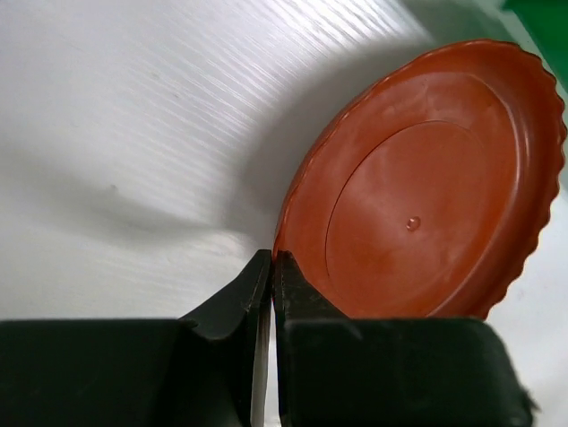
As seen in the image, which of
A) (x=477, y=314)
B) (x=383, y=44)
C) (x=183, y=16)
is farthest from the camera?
(x=477, y=314)

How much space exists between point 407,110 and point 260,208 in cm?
7.4

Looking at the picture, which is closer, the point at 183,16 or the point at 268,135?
the point at 183,16

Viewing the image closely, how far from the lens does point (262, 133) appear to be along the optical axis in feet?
0.463

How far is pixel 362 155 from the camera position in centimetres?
14.4

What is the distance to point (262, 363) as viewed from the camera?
103 mm

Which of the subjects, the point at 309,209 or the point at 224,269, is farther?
the point at 224,269

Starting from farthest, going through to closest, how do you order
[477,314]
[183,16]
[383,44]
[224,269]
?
[477,314] > [224,269] > [383,44] > [183,16]

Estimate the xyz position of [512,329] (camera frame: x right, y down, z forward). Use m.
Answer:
(0.199, 0.101, 0.299)

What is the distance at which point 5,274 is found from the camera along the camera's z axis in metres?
0.131

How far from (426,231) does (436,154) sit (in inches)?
1.60

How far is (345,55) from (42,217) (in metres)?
0.129

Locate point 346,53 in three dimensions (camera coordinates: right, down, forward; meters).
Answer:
(0.025, -0.063, 0.138)

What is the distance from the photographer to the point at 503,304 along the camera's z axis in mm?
274

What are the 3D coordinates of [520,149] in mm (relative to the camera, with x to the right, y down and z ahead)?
(123, -33, 181)

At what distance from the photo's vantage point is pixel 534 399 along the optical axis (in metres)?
0.403

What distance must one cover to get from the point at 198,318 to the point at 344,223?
9.2 centimetres

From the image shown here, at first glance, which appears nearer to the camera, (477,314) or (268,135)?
(268,135)

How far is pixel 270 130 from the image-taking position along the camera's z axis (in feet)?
0.465

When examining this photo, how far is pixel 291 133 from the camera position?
5.74 inches

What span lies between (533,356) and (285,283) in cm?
36.9

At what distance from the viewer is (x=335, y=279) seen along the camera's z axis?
166mm

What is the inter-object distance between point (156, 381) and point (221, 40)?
0.381 feet
